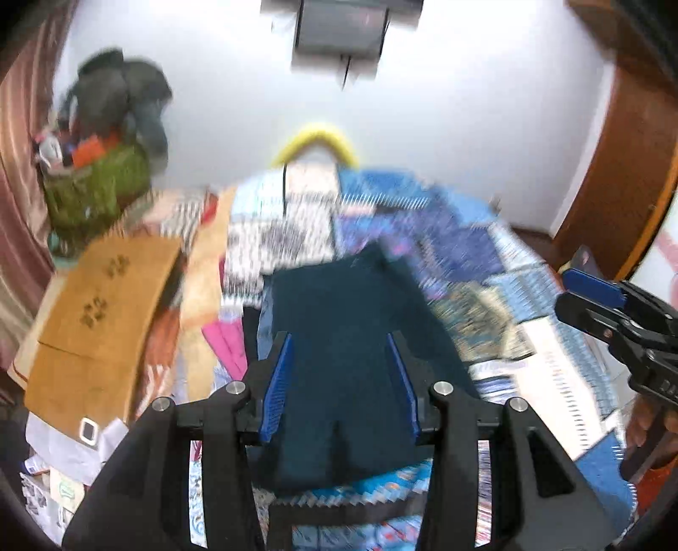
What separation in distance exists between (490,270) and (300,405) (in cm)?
51.5

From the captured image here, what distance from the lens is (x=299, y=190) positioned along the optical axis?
59.4 cm

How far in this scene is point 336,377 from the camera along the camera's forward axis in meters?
0.25

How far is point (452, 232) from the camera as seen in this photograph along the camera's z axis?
0.59 meters

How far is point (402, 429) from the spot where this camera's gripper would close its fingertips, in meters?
0.16

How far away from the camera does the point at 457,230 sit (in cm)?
59.5

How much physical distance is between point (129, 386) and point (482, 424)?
46.7 cm

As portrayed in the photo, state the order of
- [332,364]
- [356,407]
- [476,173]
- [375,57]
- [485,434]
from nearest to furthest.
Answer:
1. [485,434]
2. [356,407]
3. [332,364]
4. [375,57]
5. [476,173]

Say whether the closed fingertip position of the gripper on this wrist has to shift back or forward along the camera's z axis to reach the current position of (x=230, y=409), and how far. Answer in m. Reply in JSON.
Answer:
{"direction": "back", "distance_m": 0.063}

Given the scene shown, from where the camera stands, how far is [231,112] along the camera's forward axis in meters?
1.05

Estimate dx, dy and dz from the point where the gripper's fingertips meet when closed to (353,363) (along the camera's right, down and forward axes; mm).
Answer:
(15, 61, 135)

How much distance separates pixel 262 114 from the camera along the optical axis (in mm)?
1094

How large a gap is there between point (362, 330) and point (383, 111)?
4.116ft

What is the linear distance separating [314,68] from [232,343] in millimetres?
1232

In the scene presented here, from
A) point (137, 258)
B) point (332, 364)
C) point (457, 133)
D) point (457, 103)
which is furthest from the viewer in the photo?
point (457, 133)

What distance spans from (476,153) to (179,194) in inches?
62.53

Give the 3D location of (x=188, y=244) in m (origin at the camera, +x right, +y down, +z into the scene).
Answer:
(-0.366, -0.068, 0.555)

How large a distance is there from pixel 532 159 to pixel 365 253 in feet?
5.97

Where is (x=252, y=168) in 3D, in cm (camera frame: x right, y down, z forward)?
(-48.0, -57.2, 130.0)

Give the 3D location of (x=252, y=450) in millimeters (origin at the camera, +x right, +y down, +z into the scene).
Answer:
(-88, 180, 208)

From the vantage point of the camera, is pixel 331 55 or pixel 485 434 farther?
pixel 331 55

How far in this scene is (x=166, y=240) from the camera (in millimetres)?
535

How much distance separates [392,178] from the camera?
0.71 m

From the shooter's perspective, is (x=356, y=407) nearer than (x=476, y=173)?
Yes

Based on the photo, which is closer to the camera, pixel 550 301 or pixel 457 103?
pixel 550 301

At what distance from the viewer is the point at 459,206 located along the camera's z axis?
2.137ft

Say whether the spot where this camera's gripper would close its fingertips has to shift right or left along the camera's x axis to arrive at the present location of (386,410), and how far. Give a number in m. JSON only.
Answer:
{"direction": "right", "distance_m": 0.047}
